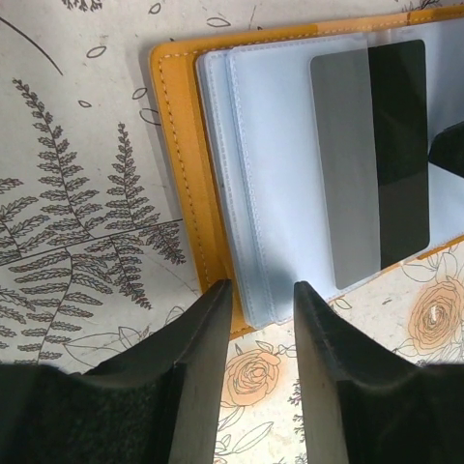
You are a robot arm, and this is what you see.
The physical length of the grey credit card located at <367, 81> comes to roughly 0.083m.
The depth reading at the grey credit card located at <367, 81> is 0.146m.
